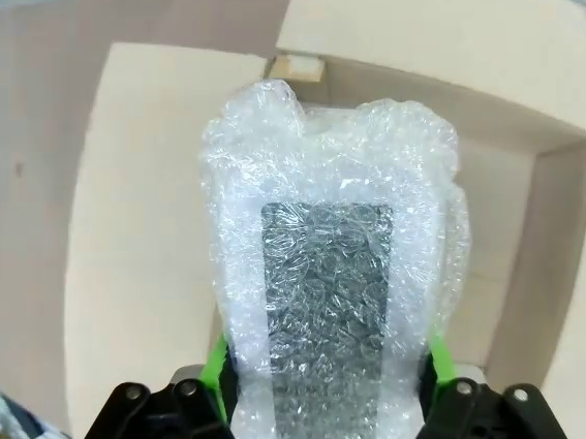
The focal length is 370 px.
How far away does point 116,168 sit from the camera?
0.24 m

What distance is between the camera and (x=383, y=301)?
0.11 m

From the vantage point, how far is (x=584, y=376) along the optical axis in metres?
0.21

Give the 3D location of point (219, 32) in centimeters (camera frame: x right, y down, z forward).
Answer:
(-7.7, -19.4, 35.2)

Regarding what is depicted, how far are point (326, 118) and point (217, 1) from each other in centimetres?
32.9

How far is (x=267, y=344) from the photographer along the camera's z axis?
4.53 inches

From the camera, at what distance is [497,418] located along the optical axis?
0.263 ft

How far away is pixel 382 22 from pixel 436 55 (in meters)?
0.04

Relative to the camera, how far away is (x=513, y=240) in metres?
0.32

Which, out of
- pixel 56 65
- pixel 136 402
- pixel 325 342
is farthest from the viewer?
pixel 56 65

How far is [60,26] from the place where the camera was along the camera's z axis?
38.0 cm

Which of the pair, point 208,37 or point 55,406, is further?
point 55,406

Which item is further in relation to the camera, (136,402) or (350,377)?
(350,377)

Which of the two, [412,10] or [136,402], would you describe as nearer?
[136,402]

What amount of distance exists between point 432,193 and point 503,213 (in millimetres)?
275

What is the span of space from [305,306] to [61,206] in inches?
15.48

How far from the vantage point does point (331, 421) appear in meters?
0.12

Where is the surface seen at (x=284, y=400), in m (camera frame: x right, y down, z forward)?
(-0.003, 0.062, 0.120)

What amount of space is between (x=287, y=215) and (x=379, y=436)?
0.09 m

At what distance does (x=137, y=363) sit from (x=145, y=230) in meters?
0.10

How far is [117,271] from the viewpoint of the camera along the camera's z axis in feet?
0.81

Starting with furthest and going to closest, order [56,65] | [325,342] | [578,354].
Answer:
[56,65]
[578,354]
[325,342]

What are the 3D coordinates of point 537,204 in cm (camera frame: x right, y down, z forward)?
(22.6, -1.5, 29.5)
